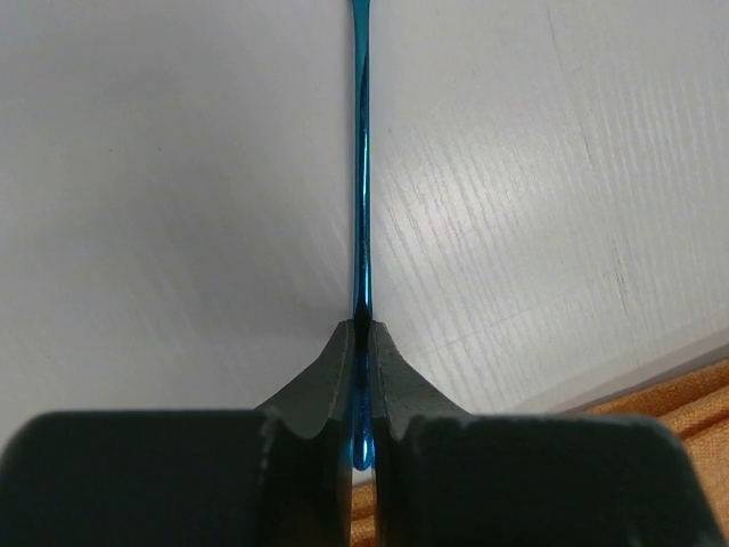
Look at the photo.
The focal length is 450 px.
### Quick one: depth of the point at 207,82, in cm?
12.7 cm

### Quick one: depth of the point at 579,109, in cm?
14.0 cm

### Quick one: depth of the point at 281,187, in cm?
13.6 cm

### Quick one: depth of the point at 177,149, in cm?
13.0 cm

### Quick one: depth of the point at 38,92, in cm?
12.3 cm

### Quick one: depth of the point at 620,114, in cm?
14.1 cm

